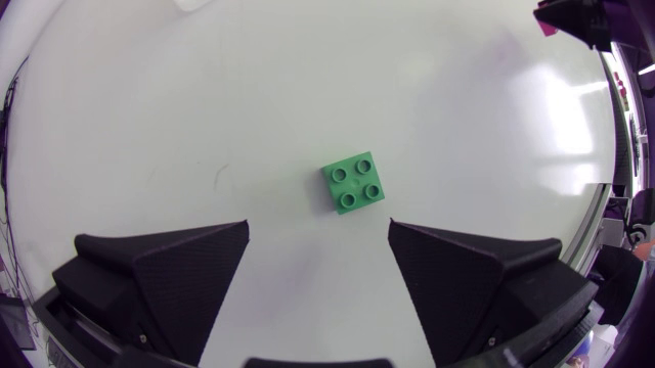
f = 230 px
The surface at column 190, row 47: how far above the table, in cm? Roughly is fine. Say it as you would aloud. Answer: zero centimetres
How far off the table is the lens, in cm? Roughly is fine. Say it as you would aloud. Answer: sixteen centimetres
